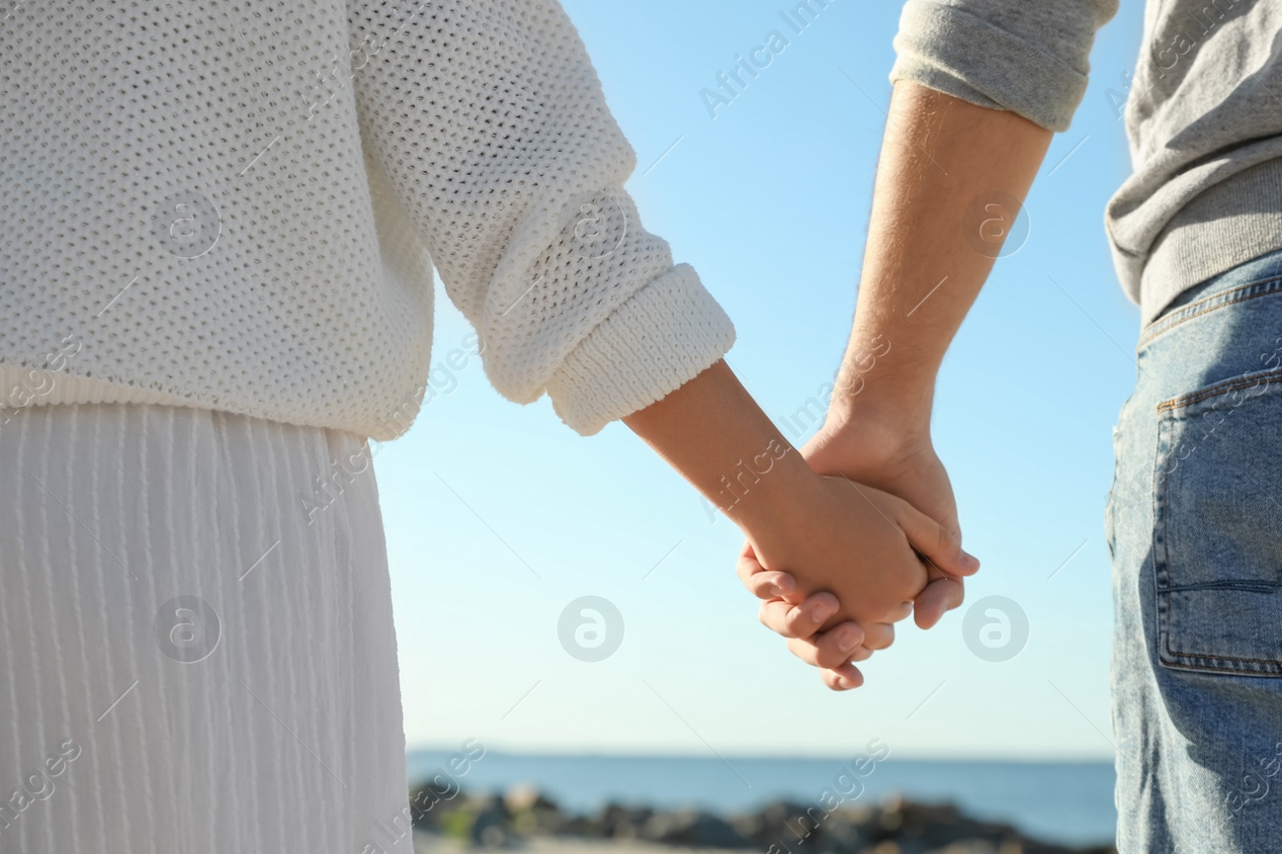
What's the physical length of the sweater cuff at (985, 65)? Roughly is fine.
5 inches
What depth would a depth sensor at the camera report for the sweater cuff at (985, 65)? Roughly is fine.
47 inches
